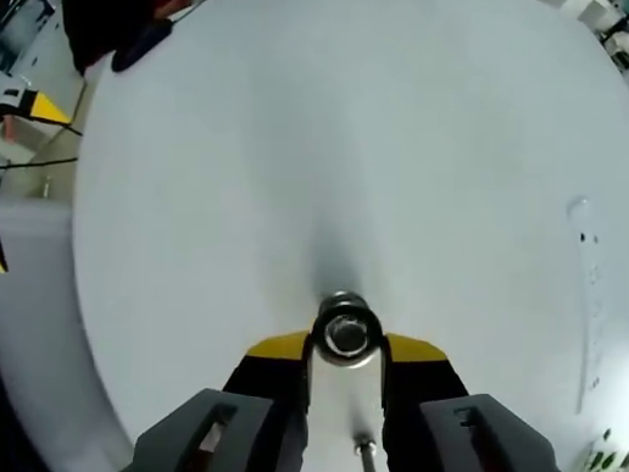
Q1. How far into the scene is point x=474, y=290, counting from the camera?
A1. 176 millimetres

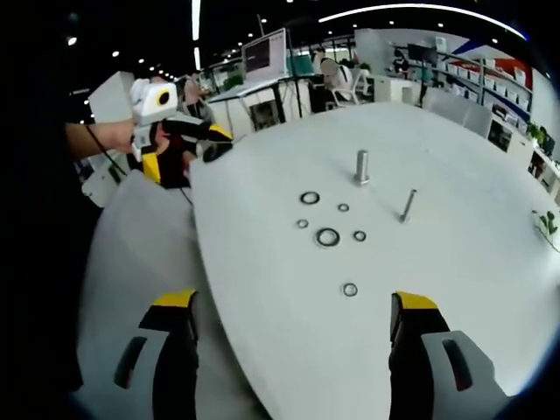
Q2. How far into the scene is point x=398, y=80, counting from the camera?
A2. 1990 millimetres

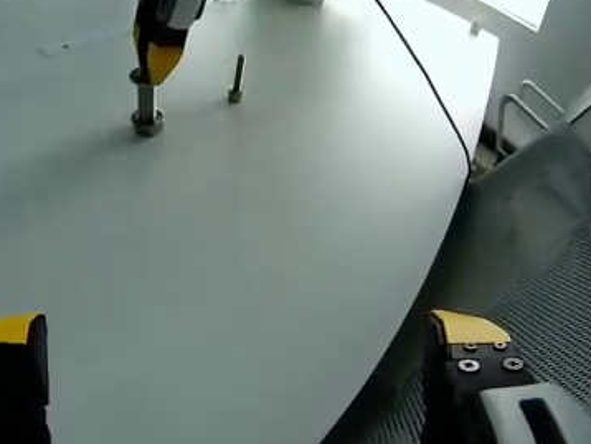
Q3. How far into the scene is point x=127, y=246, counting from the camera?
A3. 237 millimetres

